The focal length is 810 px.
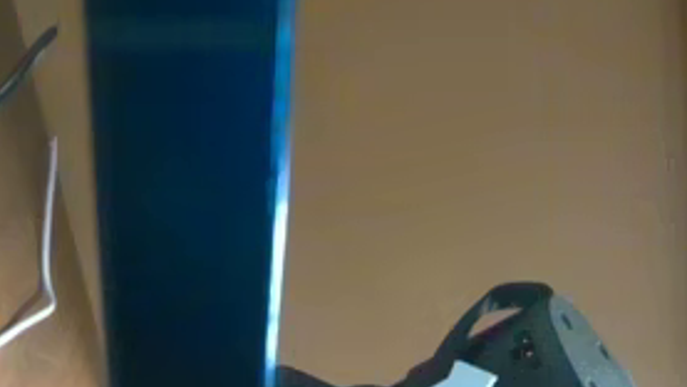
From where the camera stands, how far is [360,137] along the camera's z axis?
98.3 cm

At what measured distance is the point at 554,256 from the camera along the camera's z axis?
103.4 cm

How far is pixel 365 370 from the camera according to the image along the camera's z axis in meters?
1.046

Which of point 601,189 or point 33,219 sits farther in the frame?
point 601,189

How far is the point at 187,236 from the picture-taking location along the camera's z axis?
50 millimetres

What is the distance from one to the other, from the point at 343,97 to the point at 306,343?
0.314 meters

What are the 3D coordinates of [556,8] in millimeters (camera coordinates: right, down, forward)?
(237, -209, 972)

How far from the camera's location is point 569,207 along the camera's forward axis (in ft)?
3.352

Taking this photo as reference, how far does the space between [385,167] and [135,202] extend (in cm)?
94.7

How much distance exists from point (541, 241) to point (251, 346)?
3.300 ft

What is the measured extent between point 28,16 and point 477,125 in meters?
0.559

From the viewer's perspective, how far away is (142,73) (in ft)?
0.150

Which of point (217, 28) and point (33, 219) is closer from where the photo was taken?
point (217, 28)

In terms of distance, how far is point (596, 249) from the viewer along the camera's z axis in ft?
3.395

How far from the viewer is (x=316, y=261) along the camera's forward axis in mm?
1015

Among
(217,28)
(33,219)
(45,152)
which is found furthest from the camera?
(45,152)

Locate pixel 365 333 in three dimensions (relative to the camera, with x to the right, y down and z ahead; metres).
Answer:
(0.025, 0.179, 1.041)

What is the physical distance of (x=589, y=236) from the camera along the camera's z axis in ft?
3.384

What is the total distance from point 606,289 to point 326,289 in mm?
343

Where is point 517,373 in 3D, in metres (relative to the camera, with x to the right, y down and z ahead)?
(0.055, 0.059, 0.271)

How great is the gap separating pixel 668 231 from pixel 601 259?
83mm

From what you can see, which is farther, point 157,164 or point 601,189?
point 601,189

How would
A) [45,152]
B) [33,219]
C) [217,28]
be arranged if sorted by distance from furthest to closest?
[45,152] > [33,219] > [217,28]
